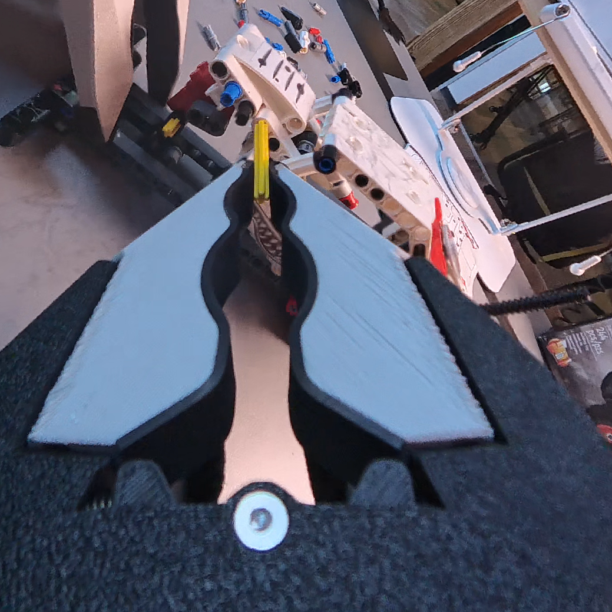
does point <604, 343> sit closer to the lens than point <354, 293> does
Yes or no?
No.
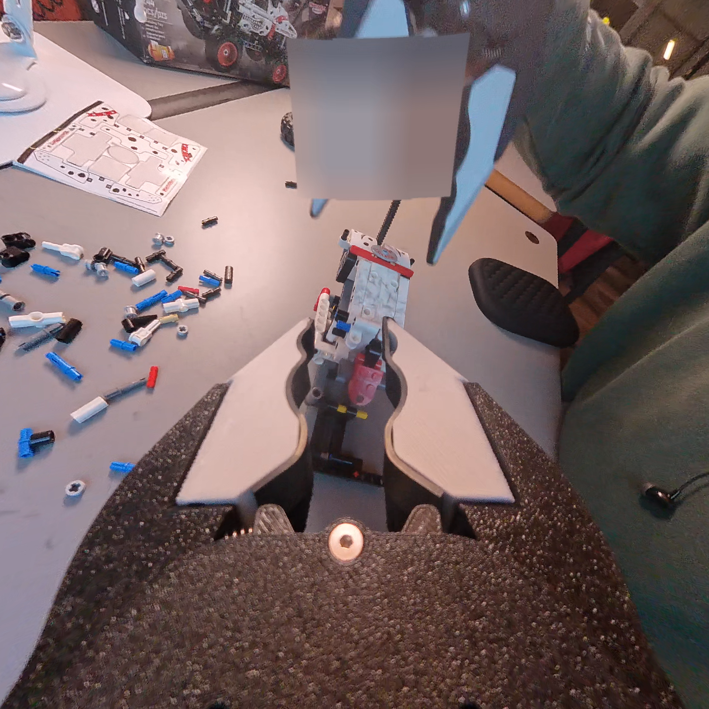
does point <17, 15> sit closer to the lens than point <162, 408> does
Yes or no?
No.
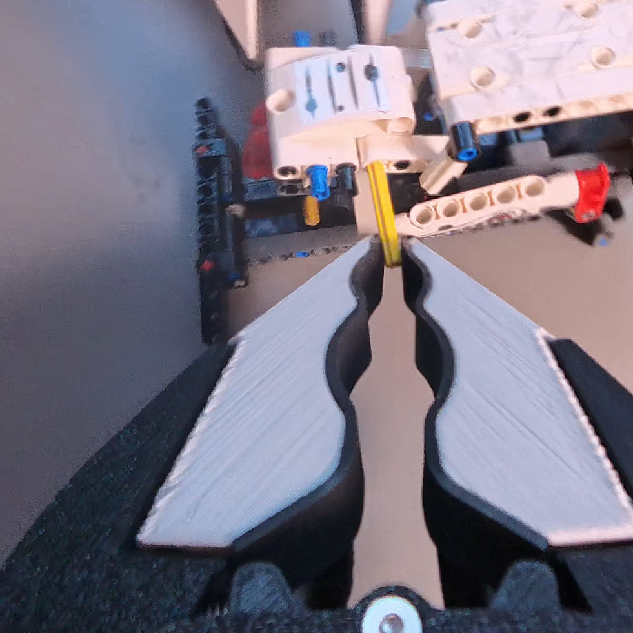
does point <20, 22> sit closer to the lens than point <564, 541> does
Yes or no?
No.
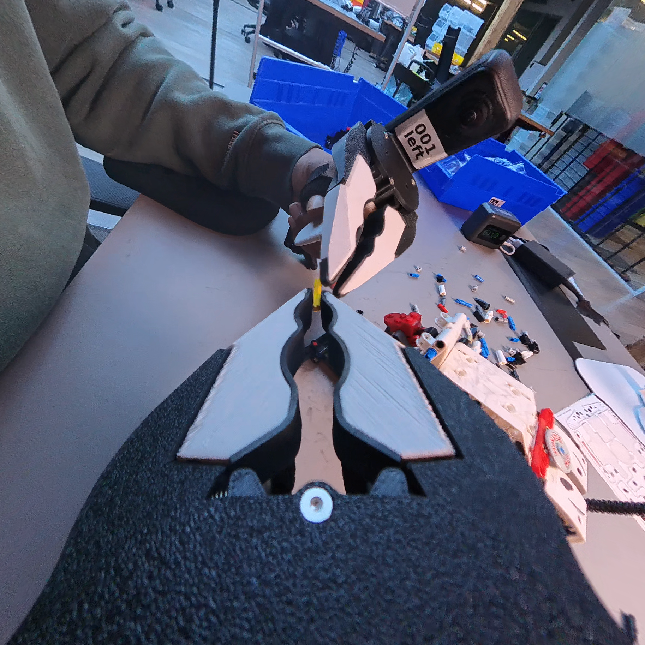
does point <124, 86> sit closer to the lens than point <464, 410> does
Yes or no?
No.
